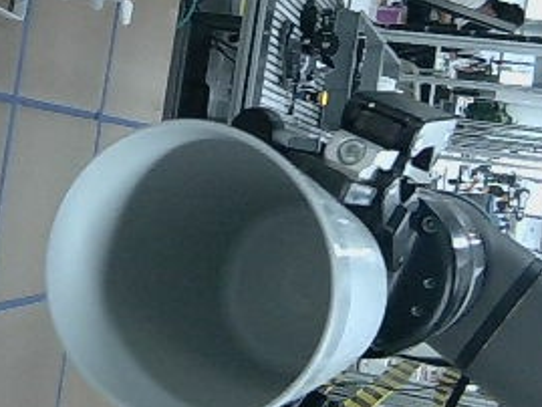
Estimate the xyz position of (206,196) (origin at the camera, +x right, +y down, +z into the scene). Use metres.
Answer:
(-0.021, -0.002, 0.309)

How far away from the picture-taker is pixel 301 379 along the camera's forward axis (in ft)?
0.782

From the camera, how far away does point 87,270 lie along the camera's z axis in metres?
0.274

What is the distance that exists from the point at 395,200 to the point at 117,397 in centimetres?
11.2

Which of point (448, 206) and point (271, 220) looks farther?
point (448, 206)

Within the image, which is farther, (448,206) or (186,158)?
(448,206)

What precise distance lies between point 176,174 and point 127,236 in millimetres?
25

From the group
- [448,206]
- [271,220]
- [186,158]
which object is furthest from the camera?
[448,206]

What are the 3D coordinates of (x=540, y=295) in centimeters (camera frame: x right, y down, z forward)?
(12.9, 4.3, 46.1)

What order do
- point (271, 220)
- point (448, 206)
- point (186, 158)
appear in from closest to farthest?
point (186, 158)
point (271, 220)
point (448, 206)

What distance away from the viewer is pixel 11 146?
1.049 m

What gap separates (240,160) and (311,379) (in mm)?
75

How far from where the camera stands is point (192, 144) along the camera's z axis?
0.266m

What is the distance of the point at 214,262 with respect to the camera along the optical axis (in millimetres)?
332

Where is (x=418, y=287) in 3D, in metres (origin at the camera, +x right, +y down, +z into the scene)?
(0.055, 0.031, 0.359)

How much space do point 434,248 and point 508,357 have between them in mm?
125

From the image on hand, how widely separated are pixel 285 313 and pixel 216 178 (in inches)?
2.34

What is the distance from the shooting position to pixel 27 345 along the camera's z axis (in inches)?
45.98

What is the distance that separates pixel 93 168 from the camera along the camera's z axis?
260 millimetres

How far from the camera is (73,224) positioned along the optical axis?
265 mm

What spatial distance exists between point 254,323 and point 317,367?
9.6cm

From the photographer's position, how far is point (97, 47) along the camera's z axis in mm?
1220
